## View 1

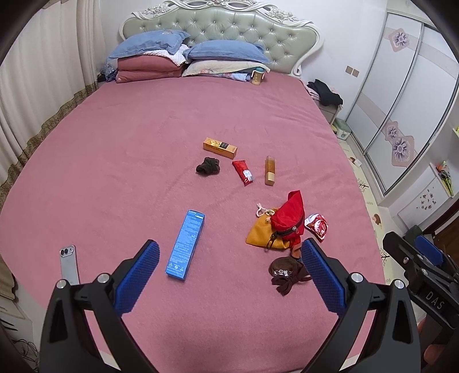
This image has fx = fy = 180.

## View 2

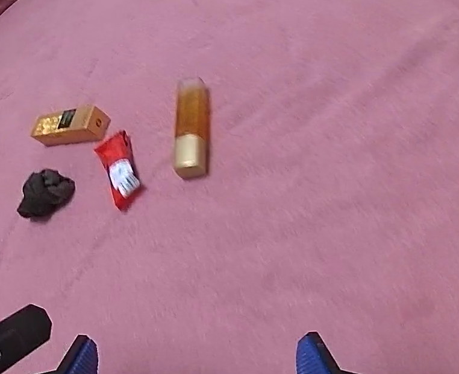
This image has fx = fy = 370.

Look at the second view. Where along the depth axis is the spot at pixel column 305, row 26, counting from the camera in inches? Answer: approximately 17.0 inches
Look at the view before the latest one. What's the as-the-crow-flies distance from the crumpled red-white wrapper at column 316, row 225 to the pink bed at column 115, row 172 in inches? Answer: approximately 28.1 inches
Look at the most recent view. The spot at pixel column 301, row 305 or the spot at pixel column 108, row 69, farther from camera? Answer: the spot at pixel column 108, row 69
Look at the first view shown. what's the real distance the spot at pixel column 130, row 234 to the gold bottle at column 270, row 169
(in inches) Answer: approximately 19.6 inches
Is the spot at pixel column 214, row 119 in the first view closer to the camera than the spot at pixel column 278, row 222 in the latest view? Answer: no
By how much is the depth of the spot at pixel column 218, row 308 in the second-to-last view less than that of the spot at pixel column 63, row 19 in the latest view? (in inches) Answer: 15.5 inches
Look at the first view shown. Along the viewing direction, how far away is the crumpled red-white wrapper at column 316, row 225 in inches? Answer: approximately 19.2 inches
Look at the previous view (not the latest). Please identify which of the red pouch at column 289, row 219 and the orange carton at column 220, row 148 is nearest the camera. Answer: the red pouch
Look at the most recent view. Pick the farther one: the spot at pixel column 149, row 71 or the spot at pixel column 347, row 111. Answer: the spot at pixel column 149, row 71
